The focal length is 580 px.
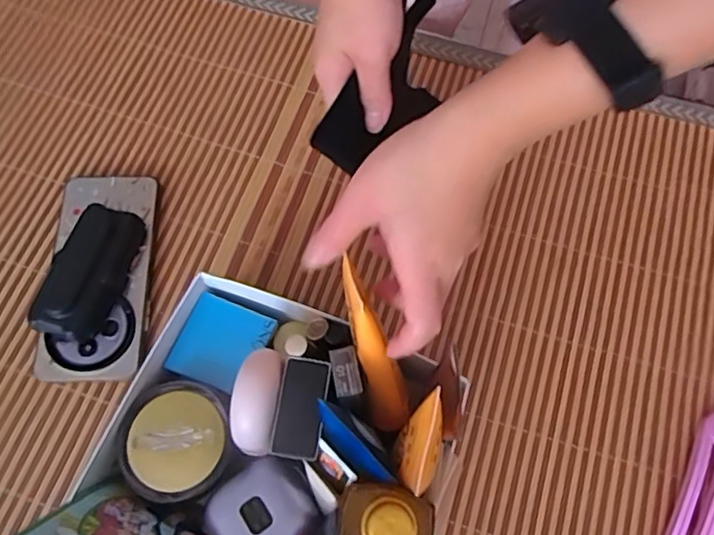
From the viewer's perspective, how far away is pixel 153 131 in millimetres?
637

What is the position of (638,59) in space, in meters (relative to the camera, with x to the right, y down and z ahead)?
(0.119, -0.088, 0.240)

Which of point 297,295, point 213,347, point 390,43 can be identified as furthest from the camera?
point 297,295

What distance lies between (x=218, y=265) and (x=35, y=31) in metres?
0.344

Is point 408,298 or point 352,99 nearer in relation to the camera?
point 408,298

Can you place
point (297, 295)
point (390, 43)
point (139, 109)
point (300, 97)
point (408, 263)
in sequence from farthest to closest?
point (139, 109)
point (300, 97)
point (297, 295)
point (390, 43)
point (408, 263)

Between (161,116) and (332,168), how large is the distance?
244 millimetres

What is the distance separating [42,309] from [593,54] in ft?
1.340

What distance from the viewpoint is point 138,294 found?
0.471 metres

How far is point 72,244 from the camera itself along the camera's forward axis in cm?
46.5

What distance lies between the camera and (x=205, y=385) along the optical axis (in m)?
0.411

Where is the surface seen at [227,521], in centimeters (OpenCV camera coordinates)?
(-7.9, 15.5, 36.5)

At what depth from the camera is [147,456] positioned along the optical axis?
381 millimetres

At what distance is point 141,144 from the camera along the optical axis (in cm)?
63.1

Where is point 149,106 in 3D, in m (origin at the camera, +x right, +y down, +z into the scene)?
(-0.228, -0.179, 0.638)

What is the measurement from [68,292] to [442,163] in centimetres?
31.3

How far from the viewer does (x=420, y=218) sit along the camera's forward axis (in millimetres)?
292

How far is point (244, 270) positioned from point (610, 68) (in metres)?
0.329

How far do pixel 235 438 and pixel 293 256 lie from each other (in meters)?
0.177

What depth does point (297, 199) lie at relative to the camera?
509mm

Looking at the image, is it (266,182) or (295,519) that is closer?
(295,519)

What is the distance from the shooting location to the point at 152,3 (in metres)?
0.631
